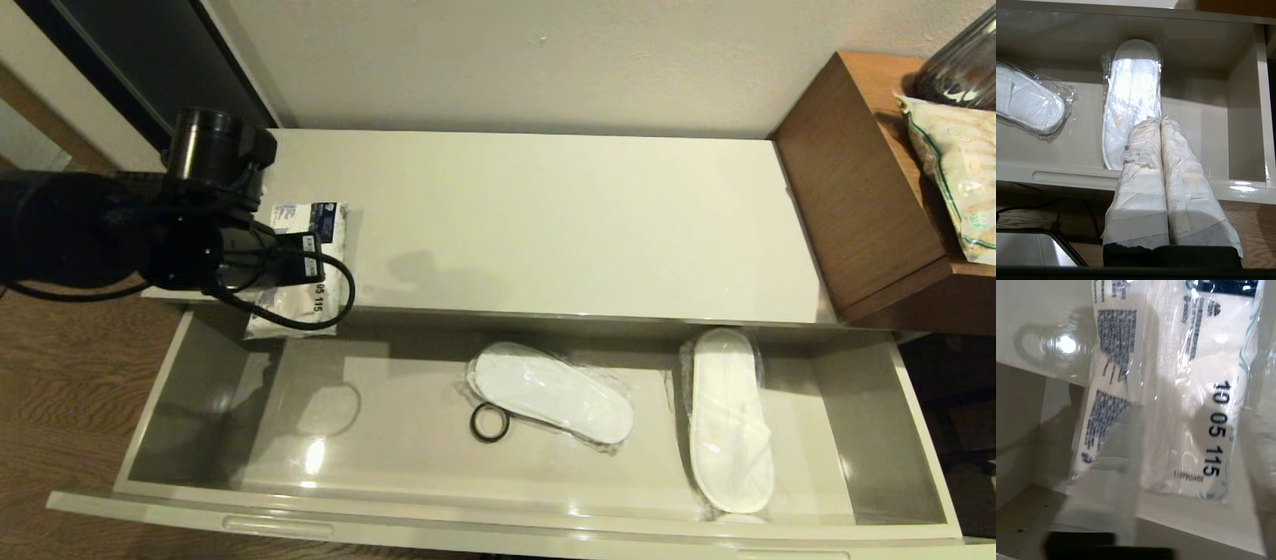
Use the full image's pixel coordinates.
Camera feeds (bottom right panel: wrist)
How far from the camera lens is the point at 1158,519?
462mm

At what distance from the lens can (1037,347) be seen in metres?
0.221

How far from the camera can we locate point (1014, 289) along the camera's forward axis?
22.8 centimetres

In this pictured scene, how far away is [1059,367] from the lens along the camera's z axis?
217 mm

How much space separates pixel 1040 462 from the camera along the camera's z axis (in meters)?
0.482

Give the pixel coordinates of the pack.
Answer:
(1188,398)

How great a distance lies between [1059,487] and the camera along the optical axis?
1.596 ft

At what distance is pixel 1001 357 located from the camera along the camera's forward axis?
0.227m

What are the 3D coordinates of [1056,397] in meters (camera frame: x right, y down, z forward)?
(-0.124, -0.036, 0.464)

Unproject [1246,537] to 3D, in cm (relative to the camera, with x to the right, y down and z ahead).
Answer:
(18.0, 19.4, 44.0)

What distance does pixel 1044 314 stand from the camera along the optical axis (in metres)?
0.221

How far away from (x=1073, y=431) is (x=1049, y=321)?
0.271 m

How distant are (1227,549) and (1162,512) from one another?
12.1 centimetres

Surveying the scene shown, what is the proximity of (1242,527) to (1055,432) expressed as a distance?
0.342 m

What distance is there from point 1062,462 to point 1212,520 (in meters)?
0.265
